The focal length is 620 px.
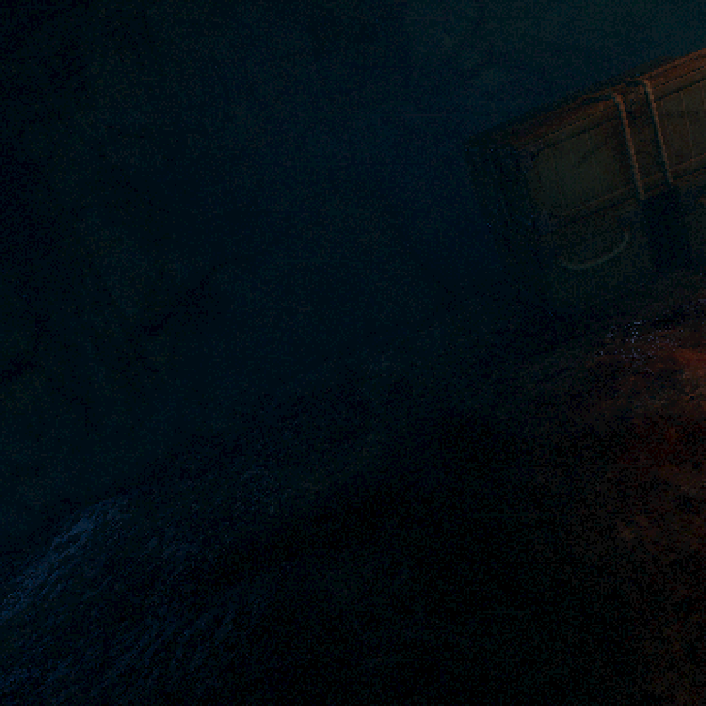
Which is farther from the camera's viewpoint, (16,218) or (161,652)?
(16,218)

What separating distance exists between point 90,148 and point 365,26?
147 inches

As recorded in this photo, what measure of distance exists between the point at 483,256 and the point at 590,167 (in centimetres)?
363

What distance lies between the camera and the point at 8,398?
20.1 feet

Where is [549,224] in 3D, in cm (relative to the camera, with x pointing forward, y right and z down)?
(572, 177, -114)

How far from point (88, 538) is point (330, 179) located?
573 centimetres

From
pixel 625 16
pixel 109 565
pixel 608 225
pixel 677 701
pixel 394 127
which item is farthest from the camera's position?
pixel 394 127

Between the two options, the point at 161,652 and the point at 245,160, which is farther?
the point at 245,160

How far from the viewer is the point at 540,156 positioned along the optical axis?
5565mm

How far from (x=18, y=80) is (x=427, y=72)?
5476mm

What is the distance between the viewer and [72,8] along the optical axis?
6.33m

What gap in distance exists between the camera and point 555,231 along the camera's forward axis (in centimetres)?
574

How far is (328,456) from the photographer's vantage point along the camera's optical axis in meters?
5.26

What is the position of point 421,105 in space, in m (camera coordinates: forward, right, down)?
(9.73, 1.03, -3.70)

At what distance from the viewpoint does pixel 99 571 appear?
5.12 meters

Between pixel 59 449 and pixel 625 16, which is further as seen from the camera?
pixel 625 16

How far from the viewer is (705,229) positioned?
19.0 ft

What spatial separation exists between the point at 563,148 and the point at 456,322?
2260 millimetres

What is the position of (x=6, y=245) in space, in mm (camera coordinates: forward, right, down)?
(7003, -3893, -1186)

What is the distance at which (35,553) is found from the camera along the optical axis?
19.6 ft

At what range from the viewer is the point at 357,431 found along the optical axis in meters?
5.62

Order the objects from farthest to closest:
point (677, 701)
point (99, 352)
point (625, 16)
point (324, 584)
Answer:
1. point (625, 16)
2. point (99, 352)
3. point (324, 584)
4. point (677, 701)

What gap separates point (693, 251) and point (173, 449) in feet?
18.2
